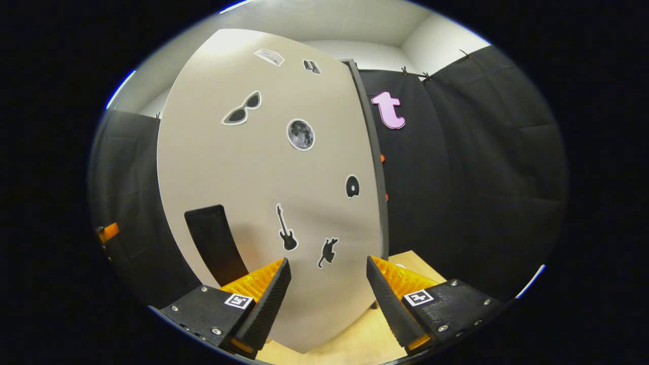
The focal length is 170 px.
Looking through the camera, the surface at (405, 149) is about 29.9cm away.
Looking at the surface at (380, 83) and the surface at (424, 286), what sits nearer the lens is the surface at (424, 286).
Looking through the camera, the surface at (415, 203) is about 30.7cm away.
